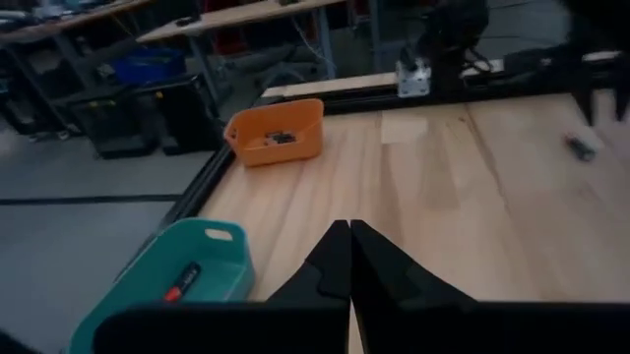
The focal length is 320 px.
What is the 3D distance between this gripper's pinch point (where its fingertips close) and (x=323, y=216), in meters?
0.283

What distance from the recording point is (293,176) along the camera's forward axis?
1.553ft

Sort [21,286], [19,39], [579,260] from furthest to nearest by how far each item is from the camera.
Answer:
1. [19,39]
2. [21,286]
3. [579,260]

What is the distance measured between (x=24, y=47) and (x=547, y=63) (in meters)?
3.920

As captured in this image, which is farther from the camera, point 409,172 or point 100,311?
point 409,172

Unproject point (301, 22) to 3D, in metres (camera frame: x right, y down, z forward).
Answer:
(-0.143, -1.466, 2.942)

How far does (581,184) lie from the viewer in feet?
1.153

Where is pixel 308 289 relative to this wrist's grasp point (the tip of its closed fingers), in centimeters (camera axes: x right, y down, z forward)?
(-1.2, 0.2, -4.8)

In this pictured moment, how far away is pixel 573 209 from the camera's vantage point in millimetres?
326

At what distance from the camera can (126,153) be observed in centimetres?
261.8

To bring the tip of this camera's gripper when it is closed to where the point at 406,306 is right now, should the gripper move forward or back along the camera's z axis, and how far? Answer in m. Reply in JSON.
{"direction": "back", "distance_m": 0.054}

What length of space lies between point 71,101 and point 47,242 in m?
1.170

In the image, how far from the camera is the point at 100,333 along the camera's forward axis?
35 millimetres

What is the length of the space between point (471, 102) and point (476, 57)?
7.6cm

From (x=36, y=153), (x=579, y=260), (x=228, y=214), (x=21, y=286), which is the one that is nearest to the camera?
(x=579, y=260)

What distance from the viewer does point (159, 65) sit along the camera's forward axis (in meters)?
2.793

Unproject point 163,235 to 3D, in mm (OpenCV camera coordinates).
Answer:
(-160, 58, 331)

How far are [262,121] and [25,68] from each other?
11.412 feet

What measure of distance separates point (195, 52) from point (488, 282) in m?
3.248

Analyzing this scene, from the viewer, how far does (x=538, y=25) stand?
320.7cm

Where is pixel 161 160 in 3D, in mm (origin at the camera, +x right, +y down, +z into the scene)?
(-1183, -147, 2420)

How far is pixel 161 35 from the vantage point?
2664mm

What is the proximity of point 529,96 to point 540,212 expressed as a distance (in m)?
0.279

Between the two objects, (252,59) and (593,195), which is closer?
(593,195)

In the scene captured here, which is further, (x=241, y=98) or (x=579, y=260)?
(x=241, y=98)

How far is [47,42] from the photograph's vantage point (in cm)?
289.6

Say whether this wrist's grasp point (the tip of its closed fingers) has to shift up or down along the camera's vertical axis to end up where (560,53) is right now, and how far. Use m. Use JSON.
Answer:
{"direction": "up", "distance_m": 0.153}
